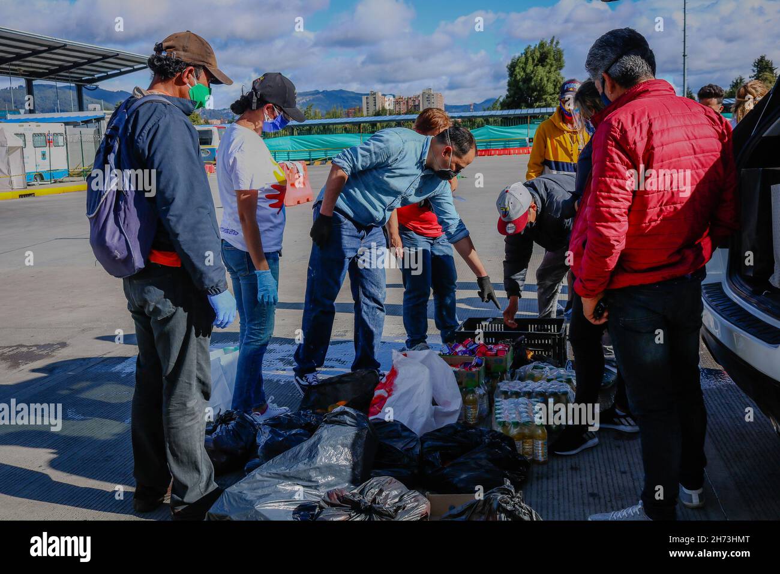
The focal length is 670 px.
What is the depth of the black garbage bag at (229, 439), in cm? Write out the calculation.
Edge pixels: (231, 410), (231, 472)
Actual span: about 32.4 cm
Span in pixels = 472 - 410 = 62 px
Depth = focal length * actual span / span in pixels = 670 * 32.4 / 62 = 350.1 cm
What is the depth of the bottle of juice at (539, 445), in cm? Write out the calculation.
Edge pixels: (539, 425), (540, 463)
Actual span: about 19.9 cm
Span in pixels = sqrt((540 - 539)^2 + (463 - 425)^2) = 38 px
Depth = focal length * actual span / span in pixels = 670 * 19.9 / 38 = 350.9 cm
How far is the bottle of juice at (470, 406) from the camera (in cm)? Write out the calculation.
Edge pixels: (470, 387), (472, 425)
Actual span: about 22.2 cm
Span in pixels = sqrt((472 - 470)^2 + (425 - 387)^2) = 38 px
Depth = focal length * actual span / span in pixels = 670 * 22.2 / 38 = 391.4 cm
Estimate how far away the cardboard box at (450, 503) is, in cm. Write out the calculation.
Edge pixels: (427, 497), (475, 496)
Actual span: about 20.1 cm
Span in pixels = sqrt((475 - 427)^2 + (497 - 496)^2) = 48 px
Depth = focal length * actual span / span in pixels = 670 * 20.1 / 48 = 280.6 cm
